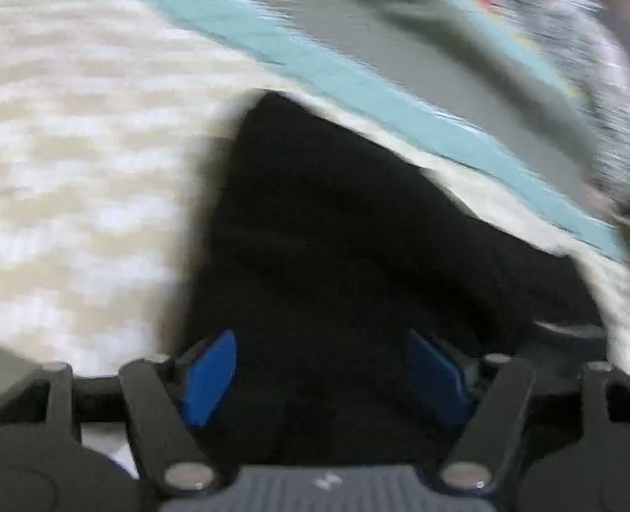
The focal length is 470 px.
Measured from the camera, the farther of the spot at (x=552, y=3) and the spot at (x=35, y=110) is the spot at (x=552, y=3).
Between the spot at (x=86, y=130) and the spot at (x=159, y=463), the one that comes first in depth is the spot at (x=159, y=463).
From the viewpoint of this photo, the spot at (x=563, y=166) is 64.7 cm away.
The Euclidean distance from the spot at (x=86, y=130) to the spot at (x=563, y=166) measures 67.6 cm.
